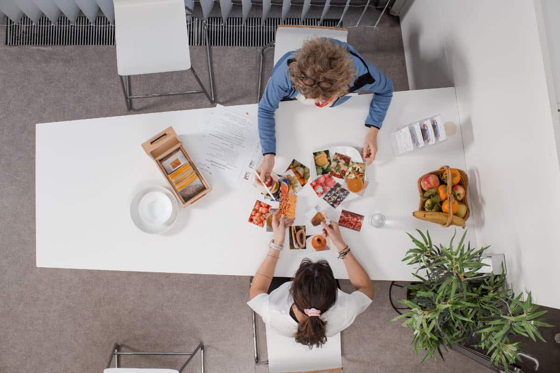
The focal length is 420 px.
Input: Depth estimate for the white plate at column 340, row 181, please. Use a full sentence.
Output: The z-distance from the camera to the white plate at column 340, row 181 is 1.99 m.
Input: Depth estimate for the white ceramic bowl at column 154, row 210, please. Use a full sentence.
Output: The z-distance from the camera to the white ceramic bowl at column 154, row 210 is 1.94 m.
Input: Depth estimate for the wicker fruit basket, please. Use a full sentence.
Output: The z-distance from the camera to the wicker fruit basket is 1.84 m.
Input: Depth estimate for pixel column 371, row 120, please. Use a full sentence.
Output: The z-distance from the camera to pixel column 371, row 120 is 1.98 m.
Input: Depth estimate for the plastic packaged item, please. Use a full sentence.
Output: The z-distance from the camera to the plastic packaged item is 1.93 m.
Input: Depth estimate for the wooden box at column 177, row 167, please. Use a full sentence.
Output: The z-distance from the camera to the wooden box at column 177, row 167 is 1.94 m.
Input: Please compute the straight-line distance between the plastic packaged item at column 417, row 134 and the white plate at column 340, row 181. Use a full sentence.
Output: Between the plastic packaged item at column 417, row 134 and the white plate at column 340, row 181, the distance is 0.41 m.
